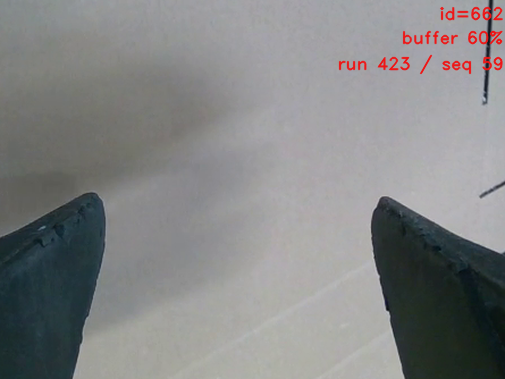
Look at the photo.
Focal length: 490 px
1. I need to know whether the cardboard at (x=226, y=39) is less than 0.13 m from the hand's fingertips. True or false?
true
